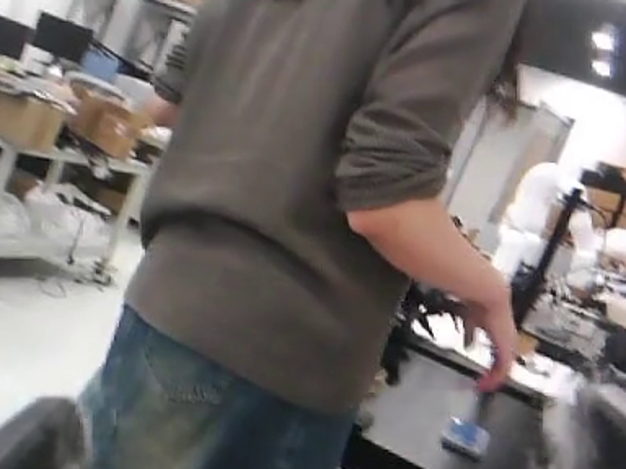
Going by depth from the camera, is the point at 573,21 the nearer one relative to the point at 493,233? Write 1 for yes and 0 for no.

0

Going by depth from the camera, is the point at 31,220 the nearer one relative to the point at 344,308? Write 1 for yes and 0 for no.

0

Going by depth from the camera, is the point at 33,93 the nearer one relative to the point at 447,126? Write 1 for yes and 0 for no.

0

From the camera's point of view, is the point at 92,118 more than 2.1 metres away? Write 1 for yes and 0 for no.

1

